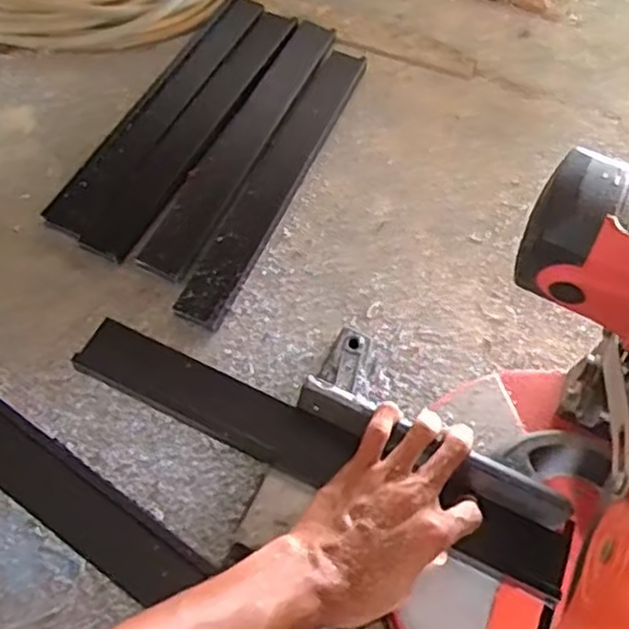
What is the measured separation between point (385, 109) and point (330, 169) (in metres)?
0.11

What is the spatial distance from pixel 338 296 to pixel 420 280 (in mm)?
85

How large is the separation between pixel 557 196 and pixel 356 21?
20.50 inches

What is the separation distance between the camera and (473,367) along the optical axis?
2.231ft

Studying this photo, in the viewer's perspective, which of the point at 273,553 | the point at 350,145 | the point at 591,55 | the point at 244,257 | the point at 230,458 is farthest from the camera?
the point at 591,55

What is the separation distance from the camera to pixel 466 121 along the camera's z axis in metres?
0.81

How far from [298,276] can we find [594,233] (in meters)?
0.34

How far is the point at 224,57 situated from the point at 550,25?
421mm

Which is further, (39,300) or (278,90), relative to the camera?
(278,90)

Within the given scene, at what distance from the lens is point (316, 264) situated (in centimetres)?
72.2

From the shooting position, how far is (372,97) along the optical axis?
81.5 cm

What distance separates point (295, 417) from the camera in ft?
1.84

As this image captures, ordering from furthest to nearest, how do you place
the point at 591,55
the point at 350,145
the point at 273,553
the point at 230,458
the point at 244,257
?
the point at 591,55
the point at 350,145
the point at 244,257
the point at 230,458
the point at 273,553

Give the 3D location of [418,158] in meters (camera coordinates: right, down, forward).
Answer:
(0.117, -0.174, 0.792)

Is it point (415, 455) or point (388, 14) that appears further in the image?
point (388, 14)

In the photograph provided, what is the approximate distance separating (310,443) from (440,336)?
7.66 inches

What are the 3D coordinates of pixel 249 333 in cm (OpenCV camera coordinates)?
(-6.0, 1.6, 68.2)

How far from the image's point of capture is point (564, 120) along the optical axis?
0.82 metres

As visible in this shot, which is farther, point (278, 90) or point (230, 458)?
point (278, 90)

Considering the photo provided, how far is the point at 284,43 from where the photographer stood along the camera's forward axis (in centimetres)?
82.8

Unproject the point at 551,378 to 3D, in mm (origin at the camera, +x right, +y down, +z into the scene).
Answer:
(198, 52, 609)

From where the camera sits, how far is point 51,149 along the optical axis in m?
0.75

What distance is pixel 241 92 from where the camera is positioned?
0.79 m
